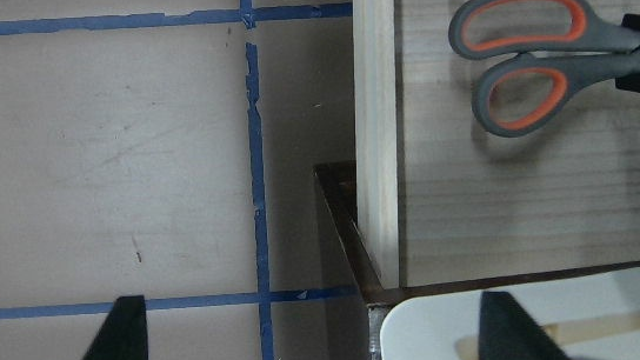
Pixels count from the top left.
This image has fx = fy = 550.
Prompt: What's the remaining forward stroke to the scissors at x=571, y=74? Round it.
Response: 14 centimetres.

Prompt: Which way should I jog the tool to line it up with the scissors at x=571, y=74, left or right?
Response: Right.

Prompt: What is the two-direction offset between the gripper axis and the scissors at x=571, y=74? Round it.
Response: 15 centimetres to the right, then 6 centimetres up.

